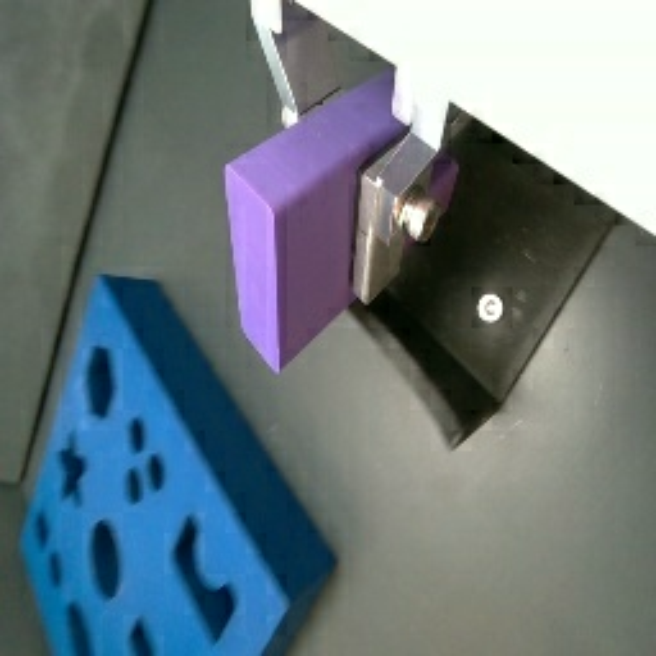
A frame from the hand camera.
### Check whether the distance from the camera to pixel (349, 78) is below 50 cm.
yes

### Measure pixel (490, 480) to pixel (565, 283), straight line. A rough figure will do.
~8 cm

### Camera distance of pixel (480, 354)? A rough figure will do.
~19 cm

